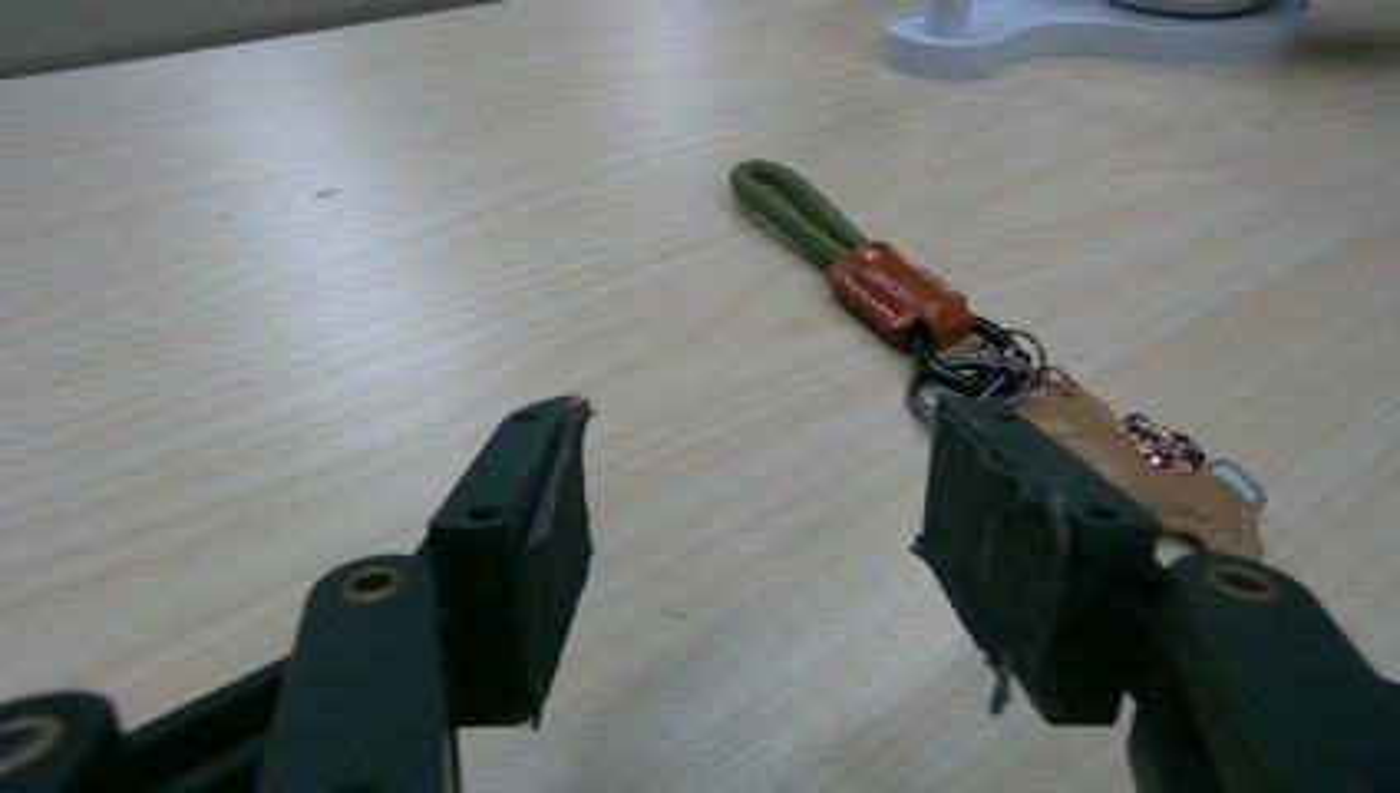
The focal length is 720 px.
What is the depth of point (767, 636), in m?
0.131
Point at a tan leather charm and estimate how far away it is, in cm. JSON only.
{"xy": [1203, 503], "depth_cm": 14.5}
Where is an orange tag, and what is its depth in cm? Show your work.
Location: (903, 299)
Edge pixels: (838, 259), (959, 340)
Size in pixels = √((959 − 838)² + (340 − 259)²) = 146 px
True size ≈ 4.1 cm
Depth = focal length × true size ÷ size in pixels = 720 × 4.1 ÷ 146 = 20.2 cm
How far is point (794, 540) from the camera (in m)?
0.147
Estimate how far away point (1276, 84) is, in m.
0.329
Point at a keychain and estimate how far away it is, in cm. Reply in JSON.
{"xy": [979, 358], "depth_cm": 17.7}
